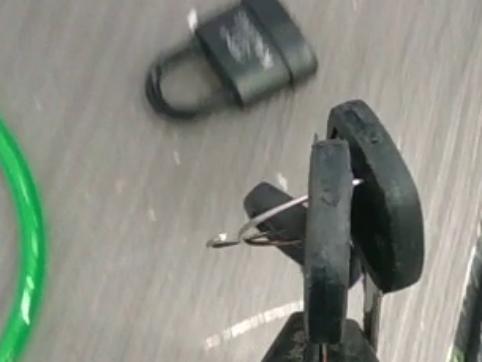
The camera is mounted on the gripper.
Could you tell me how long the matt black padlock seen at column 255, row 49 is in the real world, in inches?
3
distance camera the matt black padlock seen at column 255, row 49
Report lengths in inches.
14
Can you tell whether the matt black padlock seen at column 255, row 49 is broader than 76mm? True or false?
False.
